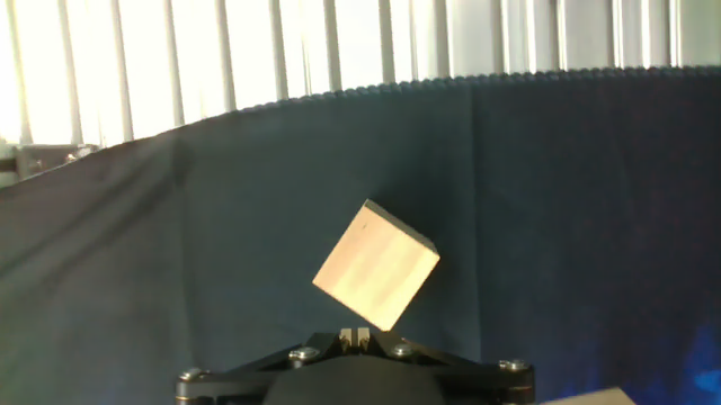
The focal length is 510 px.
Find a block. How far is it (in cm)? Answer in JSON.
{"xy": [381, 260], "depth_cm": 32.5}
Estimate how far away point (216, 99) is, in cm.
38.1
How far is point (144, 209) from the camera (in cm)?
38.8
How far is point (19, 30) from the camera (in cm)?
38.2
